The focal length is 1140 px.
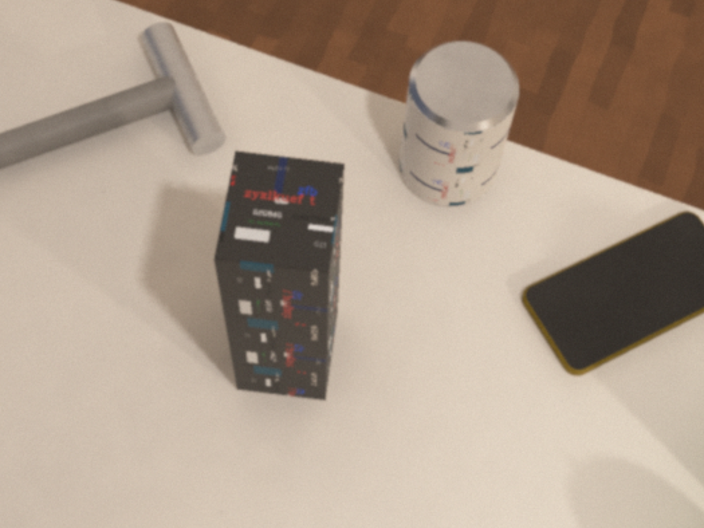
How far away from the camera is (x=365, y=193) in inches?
33.27

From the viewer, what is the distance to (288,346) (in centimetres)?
69.2

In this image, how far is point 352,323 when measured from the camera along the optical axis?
79.9cm

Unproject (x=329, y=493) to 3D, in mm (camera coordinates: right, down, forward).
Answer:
(-15, 149, 747)

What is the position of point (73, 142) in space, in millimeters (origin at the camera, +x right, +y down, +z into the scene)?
(-207, -90, 846)

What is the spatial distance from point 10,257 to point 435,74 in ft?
1.075

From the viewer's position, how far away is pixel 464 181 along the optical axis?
80.6 cm

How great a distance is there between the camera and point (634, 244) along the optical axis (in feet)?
2.703

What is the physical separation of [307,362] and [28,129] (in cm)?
28.8

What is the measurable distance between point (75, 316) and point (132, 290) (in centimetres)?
4.3

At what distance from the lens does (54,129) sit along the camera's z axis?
833mm

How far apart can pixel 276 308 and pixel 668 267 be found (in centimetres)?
32.1

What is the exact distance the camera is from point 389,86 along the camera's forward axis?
6.345 ft

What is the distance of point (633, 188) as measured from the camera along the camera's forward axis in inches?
33.62
